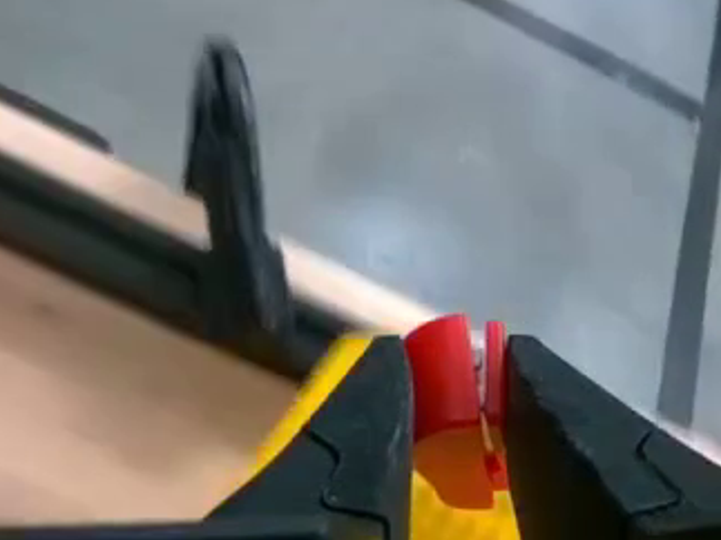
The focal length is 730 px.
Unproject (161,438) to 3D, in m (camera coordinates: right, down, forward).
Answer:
(-0.054, 0.046, 0.205)

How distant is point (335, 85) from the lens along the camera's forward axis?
136.9 centimetres

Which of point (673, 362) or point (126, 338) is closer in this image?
point (126, 338)

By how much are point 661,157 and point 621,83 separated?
0.203 metres

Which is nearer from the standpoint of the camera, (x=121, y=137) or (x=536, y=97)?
(x=121, y=137)

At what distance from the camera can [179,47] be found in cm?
130.3

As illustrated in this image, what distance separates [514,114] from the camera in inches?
58.05

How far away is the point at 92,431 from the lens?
201 millimetres

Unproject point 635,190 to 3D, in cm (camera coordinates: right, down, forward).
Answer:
(57.2, -16.5, 147.4)

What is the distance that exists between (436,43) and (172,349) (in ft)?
4.589

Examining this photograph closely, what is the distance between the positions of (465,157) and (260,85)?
40.7 cm

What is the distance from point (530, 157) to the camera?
143.1 centimetres

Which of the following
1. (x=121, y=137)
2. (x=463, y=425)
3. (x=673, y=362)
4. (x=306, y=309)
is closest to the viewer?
(x=463, y=425)

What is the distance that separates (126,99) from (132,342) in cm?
110.5

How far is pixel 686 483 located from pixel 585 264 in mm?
1347

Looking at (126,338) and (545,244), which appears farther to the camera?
(545,244)

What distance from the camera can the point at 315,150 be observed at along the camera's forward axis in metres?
1.288

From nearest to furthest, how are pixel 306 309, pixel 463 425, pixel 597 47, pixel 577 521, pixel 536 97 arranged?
pixel 577 521 → pixel 463 425 → pixel 306 309 → pixel 536 97 → pixel 597 47

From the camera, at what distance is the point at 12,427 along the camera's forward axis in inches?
7.72

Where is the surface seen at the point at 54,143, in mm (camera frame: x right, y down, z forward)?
(-93, -39, 224)

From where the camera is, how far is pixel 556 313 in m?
1.280

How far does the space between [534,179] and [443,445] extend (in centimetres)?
136.7

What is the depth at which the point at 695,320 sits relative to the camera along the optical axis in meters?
1.366
